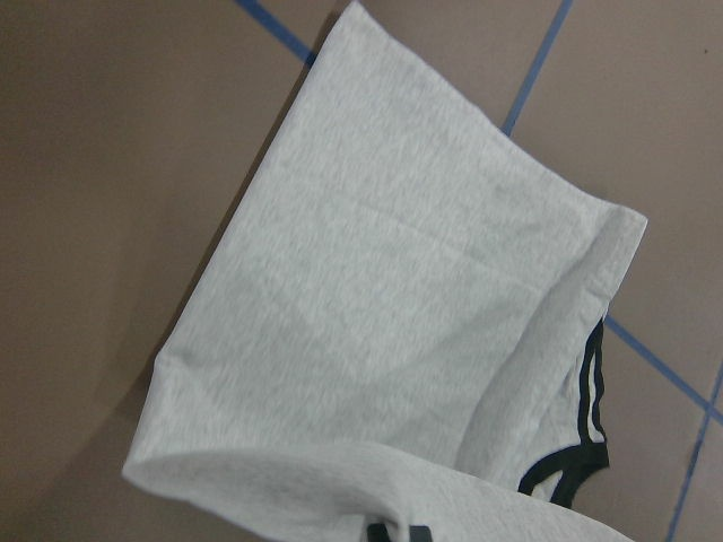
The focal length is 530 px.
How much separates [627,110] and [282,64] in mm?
348

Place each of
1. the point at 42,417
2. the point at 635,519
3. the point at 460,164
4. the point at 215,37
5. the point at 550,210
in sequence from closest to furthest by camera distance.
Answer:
the point at 42,417, the point at 215,37, the point at 460,164, the point at 550,210, the point at 635,519

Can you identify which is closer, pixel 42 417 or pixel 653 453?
pixel 42 417

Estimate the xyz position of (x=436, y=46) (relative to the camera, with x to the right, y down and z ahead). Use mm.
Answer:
(56, -171, 394)

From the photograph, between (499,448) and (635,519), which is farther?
(635,519)

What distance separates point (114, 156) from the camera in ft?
0.95

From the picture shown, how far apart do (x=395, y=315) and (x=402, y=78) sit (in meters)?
0.17

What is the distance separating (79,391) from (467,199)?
288mm

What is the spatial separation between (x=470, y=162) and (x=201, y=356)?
24.0 cm

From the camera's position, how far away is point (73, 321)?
0.933 ft

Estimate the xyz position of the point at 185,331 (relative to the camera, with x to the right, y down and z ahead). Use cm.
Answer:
(-10.2, 3.3, 30.5)

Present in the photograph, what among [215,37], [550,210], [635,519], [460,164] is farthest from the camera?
[635,519]

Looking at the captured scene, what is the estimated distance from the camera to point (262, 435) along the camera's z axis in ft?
1.07

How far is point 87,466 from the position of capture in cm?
28.9

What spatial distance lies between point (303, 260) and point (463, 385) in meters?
0.17

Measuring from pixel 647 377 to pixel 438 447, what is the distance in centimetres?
27.2

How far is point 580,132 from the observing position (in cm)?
47.2

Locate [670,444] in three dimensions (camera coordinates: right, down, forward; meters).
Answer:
(0.330, 0.183, 0.561)

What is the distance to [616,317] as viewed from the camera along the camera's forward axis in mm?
501

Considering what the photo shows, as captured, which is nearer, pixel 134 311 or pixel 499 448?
pixel 134 311

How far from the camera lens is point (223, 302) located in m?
0.31

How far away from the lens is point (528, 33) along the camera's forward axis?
0.44 metres

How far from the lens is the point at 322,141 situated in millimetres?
345
